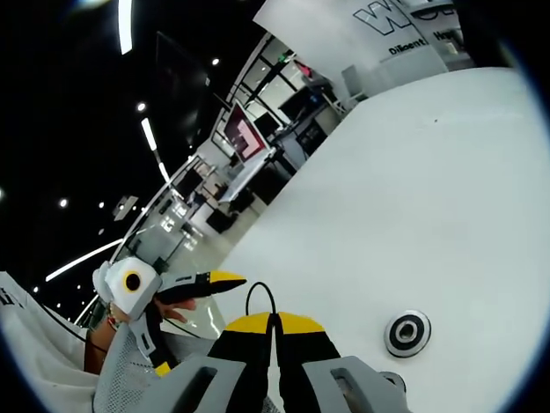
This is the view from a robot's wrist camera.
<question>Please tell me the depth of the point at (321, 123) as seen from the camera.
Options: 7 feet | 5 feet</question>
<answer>7 feet</answer>
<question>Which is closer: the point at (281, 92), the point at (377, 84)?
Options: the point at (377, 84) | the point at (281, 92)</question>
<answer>the point at (377, 84)</answer>
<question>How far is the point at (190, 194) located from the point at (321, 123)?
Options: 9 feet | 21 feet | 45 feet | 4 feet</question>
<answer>9 feet</answer>
